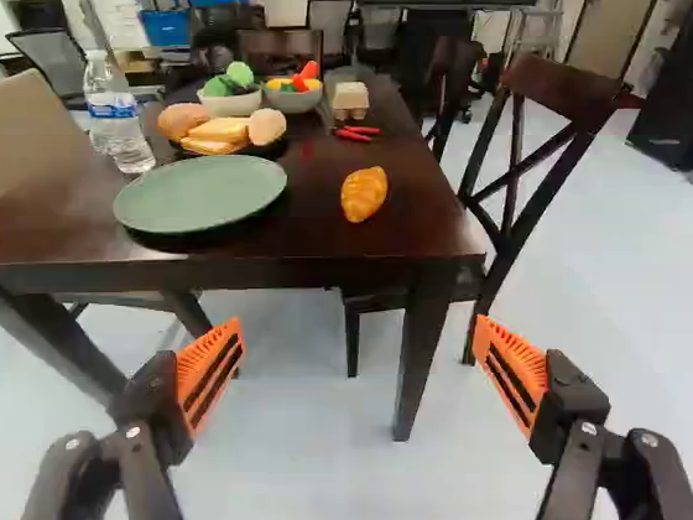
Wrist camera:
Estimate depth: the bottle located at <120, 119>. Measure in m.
That's 0.463 metres.

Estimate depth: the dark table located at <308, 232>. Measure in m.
That's 0.398 metres.

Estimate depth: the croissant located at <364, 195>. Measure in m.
That's 0.411 metres.

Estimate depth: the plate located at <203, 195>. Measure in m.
That's 0.454 metres.

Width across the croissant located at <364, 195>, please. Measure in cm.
7.0 centimetres, roughly.

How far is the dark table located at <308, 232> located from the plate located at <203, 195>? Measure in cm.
I get 19.3 centimetres.

